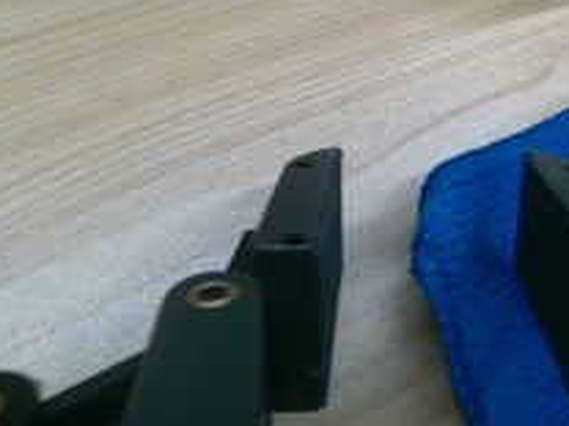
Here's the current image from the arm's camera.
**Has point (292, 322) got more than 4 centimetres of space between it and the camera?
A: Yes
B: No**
A

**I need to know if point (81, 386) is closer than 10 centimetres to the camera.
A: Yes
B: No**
A

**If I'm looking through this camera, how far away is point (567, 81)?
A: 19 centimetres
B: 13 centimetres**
B

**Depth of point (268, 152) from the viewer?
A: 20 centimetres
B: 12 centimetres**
B

